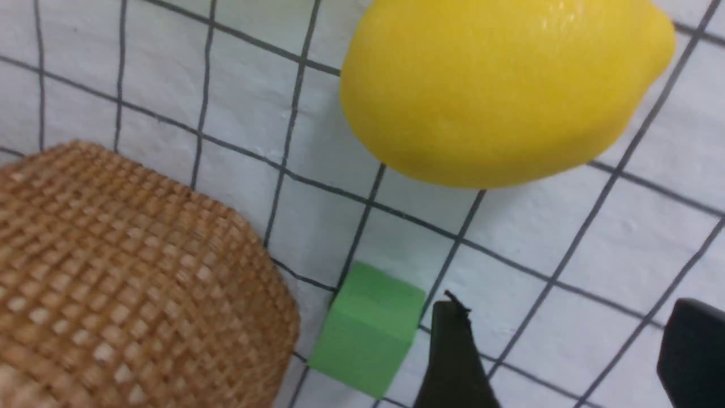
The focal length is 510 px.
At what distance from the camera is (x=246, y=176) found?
0.739 ft

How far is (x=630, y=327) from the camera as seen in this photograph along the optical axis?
20.5 cm

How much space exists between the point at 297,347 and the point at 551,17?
192 mm

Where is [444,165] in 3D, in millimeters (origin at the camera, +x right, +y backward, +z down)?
(21, -137, -12)

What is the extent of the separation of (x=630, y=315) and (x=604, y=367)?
28 millimetres

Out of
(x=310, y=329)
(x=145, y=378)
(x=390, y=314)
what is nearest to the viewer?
(x=145, y=378)

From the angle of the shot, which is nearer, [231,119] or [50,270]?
[50,270]

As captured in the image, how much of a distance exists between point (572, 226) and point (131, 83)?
0.194 m

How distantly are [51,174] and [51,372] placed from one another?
9.9cm

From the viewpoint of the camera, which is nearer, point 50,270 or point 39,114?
point 50,270

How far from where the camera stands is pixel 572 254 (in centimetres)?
19.9

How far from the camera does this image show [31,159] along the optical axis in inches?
8.31

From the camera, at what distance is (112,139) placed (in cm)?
24.3

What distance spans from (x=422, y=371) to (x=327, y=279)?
6.3 cm

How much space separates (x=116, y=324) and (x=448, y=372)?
4.38 inches

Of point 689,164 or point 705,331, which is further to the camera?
point 689,164

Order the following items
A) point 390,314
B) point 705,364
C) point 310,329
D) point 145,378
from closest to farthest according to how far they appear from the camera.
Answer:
point 705,364 → point 145,378 → point 390,314 → point 310,329

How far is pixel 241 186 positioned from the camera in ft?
0.750

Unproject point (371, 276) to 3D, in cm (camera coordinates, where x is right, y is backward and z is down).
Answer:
(0.2, -21.7, 2.8)

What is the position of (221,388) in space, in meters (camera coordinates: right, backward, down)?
(-0.051, -0.179, 0.062)

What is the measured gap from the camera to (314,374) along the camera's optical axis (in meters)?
0.260

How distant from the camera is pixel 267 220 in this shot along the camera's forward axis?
23.2 centimetres

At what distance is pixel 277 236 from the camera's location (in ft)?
0.768
